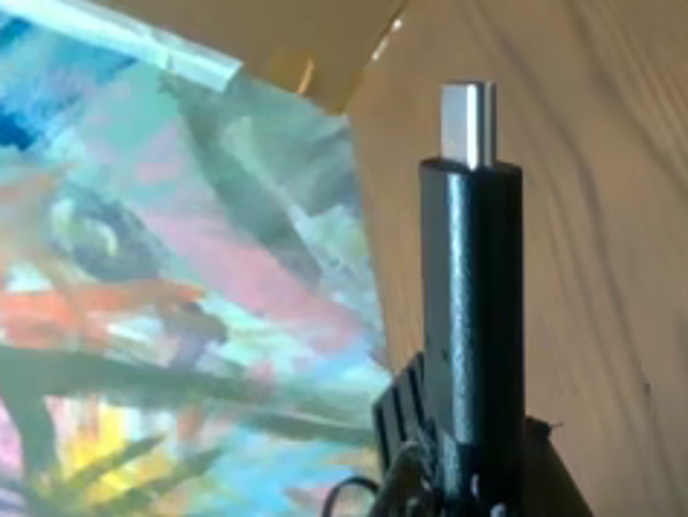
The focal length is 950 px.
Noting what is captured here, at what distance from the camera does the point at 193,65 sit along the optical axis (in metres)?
0.855

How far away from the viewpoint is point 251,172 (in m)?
0.953

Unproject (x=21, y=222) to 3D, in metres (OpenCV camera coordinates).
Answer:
(-0.315, -0.038, 0.973)

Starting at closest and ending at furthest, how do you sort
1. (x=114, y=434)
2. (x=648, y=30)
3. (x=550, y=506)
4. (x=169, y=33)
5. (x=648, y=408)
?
1. (x=550, y=506)
2. (x=648, y=408)
3. (x=648, y=30)
4. (x=169, y=33)
5. (x=114, y=434)

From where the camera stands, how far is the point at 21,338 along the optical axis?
1.091 meters

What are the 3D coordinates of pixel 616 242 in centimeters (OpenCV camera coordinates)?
(14.1, -0.8, 47.5)

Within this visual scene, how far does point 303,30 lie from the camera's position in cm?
83.3

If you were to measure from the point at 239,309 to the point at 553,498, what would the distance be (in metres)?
1.017

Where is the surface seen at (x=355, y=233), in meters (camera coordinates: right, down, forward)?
(0.016, -0.028, 1.023)

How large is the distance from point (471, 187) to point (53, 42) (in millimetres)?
814

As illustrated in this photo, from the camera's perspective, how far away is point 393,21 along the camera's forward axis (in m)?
0.829

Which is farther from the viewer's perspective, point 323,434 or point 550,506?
point 323,434

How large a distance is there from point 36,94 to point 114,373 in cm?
39.3

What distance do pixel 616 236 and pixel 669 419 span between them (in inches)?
4.12

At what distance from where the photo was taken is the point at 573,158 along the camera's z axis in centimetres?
52.9

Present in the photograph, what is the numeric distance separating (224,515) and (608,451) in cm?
100.6

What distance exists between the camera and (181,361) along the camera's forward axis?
45.02 inches

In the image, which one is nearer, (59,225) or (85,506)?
(59,225)

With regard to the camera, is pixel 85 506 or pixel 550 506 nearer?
pixel 550 506

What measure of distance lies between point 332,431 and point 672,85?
2.856 ft

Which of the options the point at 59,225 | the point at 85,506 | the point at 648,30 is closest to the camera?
the point at 648,30

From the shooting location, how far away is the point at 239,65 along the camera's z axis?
0.857m

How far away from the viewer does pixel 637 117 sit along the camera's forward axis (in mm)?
487
